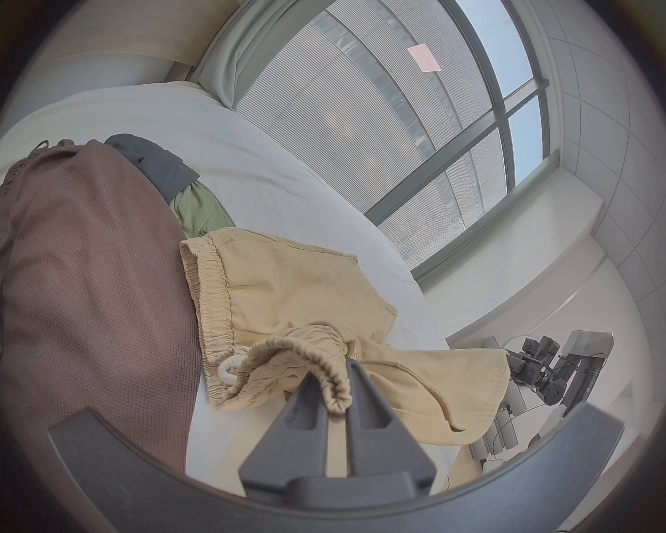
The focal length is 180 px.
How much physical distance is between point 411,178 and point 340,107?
778 millimetres

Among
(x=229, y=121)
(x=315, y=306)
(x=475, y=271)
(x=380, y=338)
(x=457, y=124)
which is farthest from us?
(x=475, y=271)

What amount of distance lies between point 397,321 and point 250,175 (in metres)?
0.595

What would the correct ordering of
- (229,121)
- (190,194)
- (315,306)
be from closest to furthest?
(190,194) → (315,306) → (229,121)

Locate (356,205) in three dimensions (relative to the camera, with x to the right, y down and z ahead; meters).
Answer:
(0.196, -0.515, 1.454)

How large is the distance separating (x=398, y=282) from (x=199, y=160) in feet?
2.925

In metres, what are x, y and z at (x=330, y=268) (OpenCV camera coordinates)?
(-0.004, 0.003, 0.409)

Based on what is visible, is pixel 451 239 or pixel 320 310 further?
pixel 451 239

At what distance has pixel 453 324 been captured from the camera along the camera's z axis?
68.66 inches

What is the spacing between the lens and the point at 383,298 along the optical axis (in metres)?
0.516

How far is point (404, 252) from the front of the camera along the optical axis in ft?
6.167

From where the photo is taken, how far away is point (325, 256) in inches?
17.07

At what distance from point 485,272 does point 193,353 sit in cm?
236.0

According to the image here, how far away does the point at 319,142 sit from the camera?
101.6 centimetres

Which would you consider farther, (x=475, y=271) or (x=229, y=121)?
(x=475, y=271)

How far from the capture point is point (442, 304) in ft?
6.174

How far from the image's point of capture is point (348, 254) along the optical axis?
545 millimetres

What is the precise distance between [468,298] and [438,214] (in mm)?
1000

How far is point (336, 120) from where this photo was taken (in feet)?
3.050

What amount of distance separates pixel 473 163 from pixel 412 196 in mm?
740

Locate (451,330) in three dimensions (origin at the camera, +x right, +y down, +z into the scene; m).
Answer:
(1.350, 0.723, 1.741)

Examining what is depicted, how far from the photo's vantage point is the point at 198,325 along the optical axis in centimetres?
13.4

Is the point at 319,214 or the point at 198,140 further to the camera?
the point at 319,214
